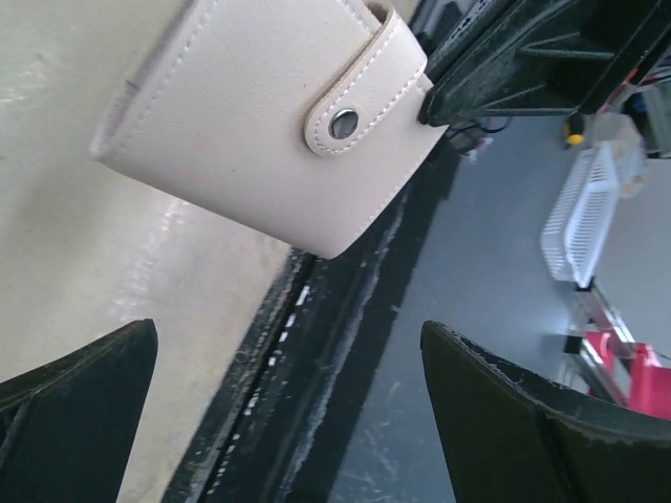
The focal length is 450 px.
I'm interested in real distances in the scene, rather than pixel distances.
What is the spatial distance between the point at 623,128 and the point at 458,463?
0.894 m

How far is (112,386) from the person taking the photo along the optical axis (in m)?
0.111

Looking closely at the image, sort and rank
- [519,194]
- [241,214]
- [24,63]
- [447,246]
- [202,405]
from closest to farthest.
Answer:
[241,214] → [24,63] → [202,405] → [447,246] → [519,194]

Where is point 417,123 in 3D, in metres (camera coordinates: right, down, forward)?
(0.028, -0.044, 0.158)

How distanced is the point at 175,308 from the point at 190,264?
3.1 centimetres

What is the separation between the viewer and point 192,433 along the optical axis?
0.962 ft

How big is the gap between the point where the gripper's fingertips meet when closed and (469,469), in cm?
6.8

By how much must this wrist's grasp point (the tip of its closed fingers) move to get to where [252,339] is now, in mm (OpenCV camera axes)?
(-46, 39, 183)

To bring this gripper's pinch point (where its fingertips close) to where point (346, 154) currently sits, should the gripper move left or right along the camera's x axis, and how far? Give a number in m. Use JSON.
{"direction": "right", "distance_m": 0.020}

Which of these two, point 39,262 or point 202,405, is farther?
point 202,405

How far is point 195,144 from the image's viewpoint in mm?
128

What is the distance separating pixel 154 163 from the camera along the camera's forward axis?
0.126m

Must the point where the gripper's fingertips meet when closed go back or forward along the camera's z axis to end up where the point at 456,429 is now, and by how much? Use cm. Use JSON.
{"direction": "back", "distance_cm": 3.4}

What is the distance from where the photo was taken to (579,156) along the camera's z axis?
0.800m

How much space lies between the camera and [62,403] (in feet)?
0.286

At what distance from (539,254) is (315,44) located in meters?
0.634

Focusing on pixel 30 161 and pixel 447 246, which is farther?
pixel 447 246

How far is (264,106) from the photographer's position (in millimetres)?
129

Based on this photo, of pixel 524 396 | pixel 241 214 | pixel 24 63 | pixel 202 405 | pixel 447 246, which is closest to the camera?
pixel 524 396

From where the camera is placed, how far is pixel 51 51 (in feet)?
0.795

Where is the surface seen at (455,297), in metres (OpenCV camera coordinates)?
(0.133, 0.051, 0.512)

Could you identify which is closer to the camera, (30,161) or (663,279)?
(30,161)

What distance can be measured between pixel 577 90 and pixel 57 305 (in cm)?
27.3

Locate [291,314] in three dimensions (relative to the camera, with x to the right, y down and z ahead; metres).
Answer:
(-0.035, 0.050, 0.354)

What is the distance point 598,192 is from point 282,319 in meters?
0.707

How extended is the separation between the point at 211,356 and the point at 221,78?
228mm

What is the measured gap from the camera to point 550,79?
0.184m
